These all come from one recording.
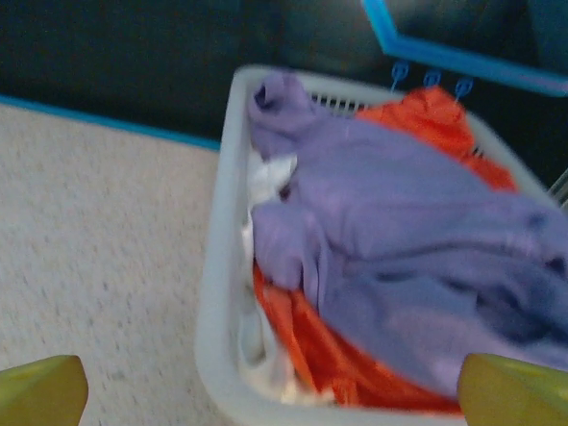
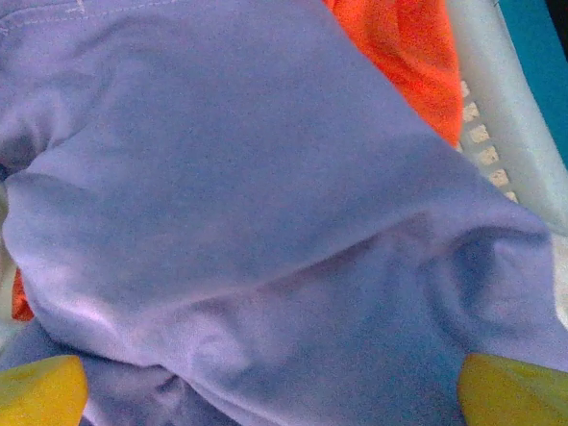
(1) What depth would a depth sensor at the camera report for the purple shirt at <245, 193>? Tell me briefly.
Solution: The purple shirt at <245, 193> sits about 4.8 inches away.
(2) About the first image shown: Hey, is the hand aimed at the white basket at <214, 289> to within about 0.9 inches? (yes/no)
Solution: no
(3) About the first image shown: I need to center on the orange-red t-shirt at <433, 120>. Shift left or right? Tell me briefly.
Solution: Looks like right.
